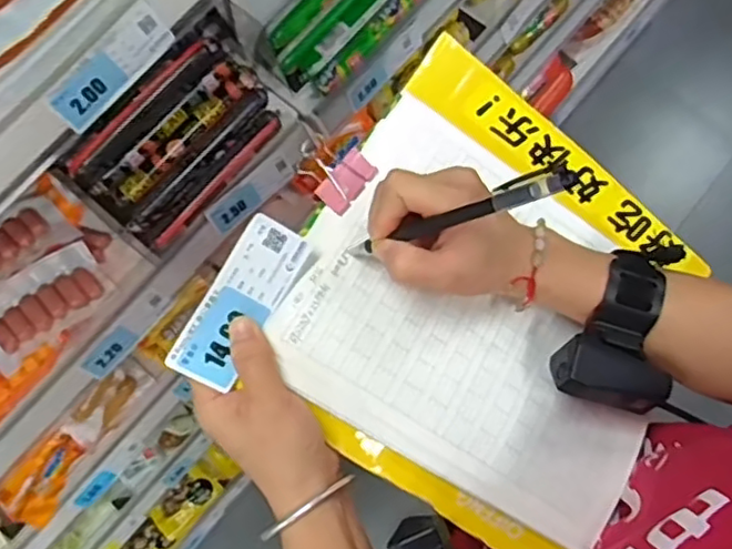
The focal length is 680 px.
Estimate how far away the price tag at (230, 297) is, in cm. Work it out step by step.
Opposite edges: (290, 229), (194, 381)
Actual size across the line of sight ≈ 10.2 cm
Size in pixels = √((290 − 194)² + (381 − 229)²) = 180 px
Depth = focal length × actual size ÷ size in pixels = 680 × 10.2 ÷ 180 = 38.5 cm
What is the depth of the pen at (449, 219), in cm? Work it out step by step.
Opposite edges: (350, 252), (575, 174)
Actual size across the line of sight ≈ 12.8 cm
Size in pixels = √((575 − 350)² + (252 − 174)²) = 238 px
Depth = focal length × actual size ÷ size in pixels = 680 × 12.8 ÷ 238 = 36.6 cm
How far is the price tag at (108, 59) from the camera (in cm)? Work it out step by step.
Opposite edges: (58, 116), (158, 16)
Actual size across the line of sight ≈ 10.1 cm
Size in pixels = √((158 − 58)² + (116 − 16)²) = 141 px
Depth = focal length × actual size ÷ size in pixels = 680 × 10.1 ÷ 141 = 48.7 cm
